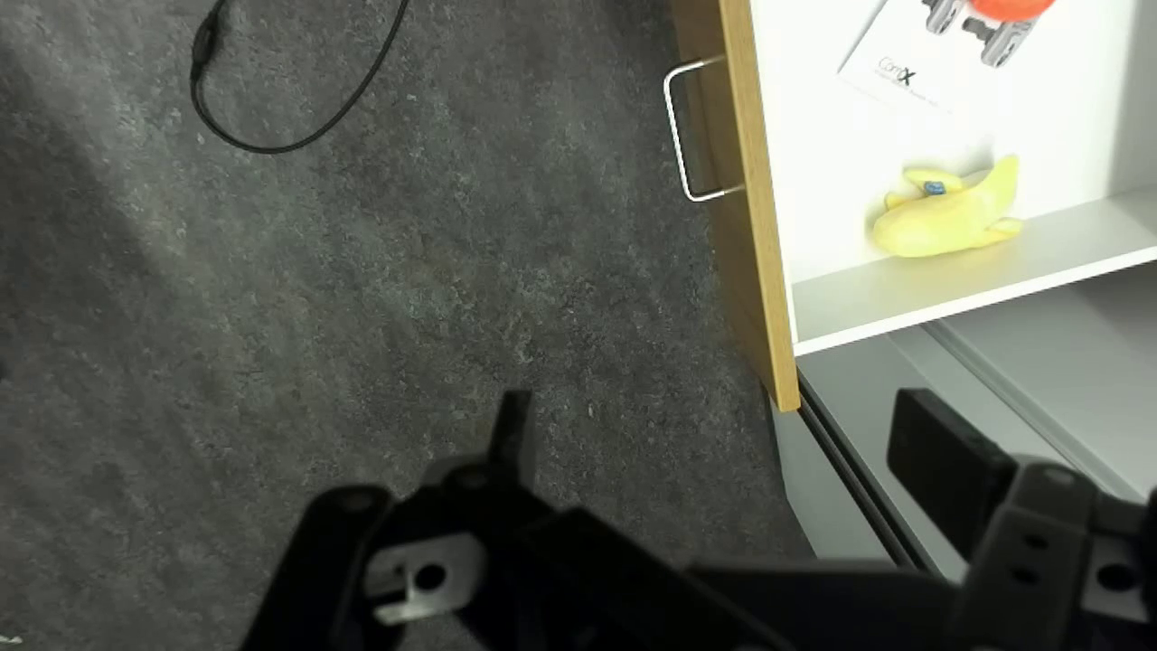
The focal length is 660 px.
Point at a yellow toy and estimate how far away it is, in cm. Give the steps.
Pixel: (949, 212)
Opposite edges: (941, 170), (951, 252)
Apparent size = √((951 - 941)² + (252 - 170)²) = 83 px
Actual size ≈ 7.1 cm
Depth = focal length × actual size / apparent size = 660 × 7.1 / 83 = 56.5 cm
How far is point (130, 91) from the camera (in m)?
1.211
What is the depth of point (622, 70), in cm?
125.7
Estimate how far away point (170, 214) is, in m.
1.335
